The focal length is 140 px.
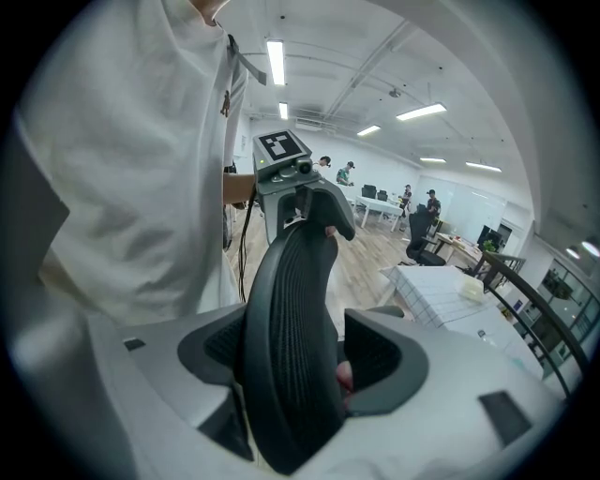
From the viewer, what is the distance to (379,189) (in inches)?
230.86

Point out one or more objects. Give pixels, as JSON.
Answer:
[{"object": "backrest", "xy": [291, 308]}]

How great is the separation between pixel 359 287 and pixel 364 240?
166.7cm

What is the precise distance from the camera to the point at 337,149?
518.7cm

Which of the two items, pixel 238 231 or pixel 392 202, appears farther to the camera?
pixel 392 202

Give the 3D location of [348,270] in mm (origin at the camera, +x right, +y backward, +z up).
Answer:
(727, -2047, -502)

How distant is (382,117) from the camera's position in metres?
3.595

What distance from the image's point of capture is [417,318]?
23.28 inches

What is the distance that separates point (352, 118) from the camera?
167.31 inches

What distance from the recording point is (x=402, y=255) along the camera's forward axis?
2.719 metres

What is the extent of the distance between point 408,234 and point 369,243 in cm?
232.6

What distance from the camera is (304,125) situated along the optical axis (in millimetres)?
4598

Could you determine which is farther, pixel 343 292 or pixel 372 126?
pixel 372 126

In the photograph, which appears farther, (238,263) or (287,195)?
(238,263)

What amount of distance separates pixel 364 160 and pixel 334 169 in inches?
55.85

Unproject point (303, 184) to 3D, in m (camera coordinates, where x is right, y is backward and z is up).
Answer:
(0.004, -0.205, 0.081)

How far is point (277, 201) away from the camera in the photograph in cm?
18.9

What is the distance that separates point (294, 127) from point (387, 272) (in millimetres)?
6163
